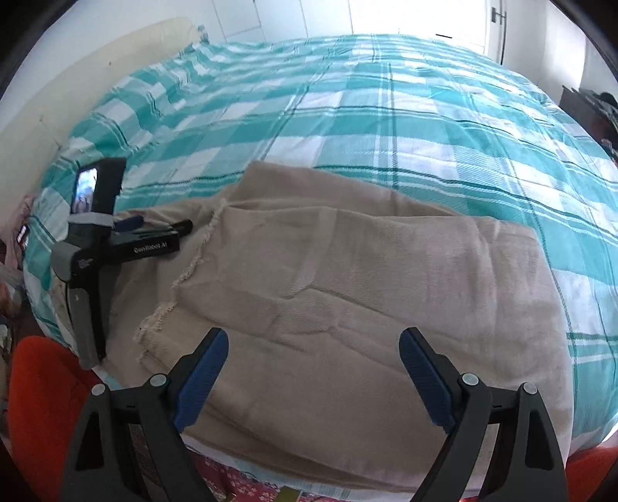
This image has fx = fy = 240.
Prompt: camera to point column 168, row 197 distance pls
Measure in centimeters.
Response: 29.5

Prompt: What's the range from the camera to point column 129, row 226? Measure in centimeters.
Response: 24.8

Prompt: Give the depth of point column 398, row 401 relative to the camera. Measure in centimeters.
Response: 11.1

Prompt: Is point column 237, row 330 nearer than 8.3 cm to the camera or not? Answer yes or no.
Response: no

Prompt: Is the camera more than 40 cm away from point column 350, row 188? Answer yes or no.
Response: no

